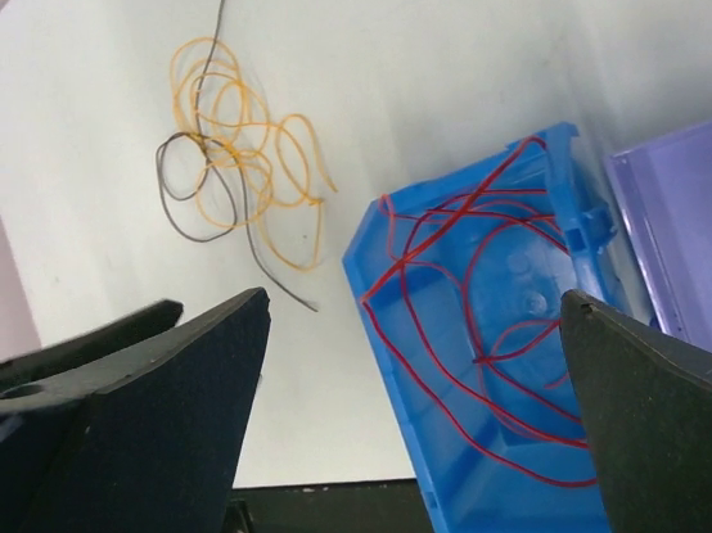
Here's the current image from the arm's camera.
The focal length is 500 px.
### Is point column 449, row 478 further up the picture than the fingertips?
no

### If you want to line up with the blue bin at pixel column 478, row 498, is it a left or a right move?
right

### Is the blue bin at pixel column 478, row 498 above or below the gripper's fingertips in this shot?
below

